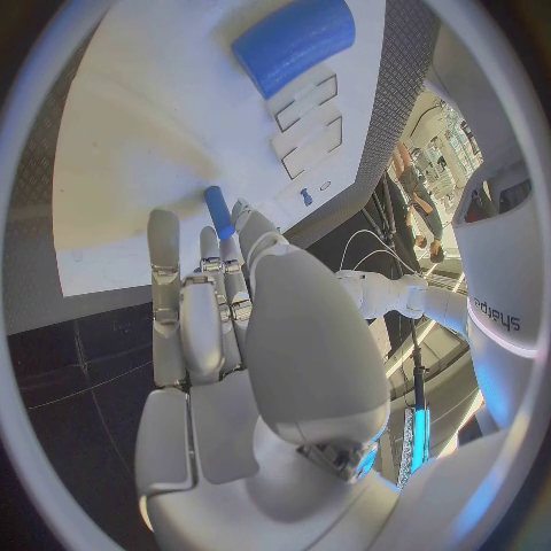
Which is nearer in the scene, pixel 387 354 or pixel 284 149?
pixel 284 149

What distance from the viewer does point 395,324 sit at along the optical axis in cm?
107.5

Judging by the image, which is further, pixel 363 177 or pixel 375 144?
pixel 363 177

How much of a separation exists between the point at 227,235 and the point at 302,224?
30.4 cm

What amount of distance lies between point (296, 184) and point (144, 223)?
0.191 m

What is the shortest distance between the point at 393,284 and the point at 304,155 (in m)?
0.451

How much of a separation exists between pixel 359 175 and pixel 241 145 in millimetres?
300

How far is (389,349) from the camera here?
1083 millimetres

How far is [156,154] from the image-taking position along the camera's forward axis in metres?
0.077

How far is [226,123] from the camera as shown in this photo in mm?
88

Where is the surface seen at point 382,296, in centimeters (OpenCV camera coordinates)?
(31.4, 4.9, 36.5)

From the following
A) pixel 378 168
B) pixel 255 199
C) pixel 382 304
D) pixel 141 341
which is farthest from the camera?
pixel 141 341

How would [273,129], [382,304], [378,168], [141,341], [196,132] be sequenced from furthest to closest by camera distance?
[141,341] > [382,304] > [378,168] > [273,129] > [196,132]

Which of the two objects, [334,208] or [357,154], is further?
[334,208]

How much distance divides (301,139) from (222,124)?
0.223ft

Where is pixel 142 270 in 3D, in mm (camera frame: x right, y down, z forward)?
(-180, -5, 176)

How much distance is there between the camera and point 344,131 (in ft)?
0.473

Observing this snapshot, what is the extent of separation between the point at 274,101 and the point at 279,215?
0.588 feet

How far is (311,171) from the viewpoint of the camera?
0.625ft

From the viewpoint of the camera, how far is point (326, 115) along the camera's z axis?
3.96 inches

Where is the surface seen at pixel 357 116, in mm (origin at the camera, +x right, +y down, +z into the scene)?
(101, -147, 127)

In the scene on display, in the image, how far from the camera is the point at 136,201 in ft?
0.300

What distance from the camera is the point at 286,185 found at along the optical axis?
19.6 centimetres
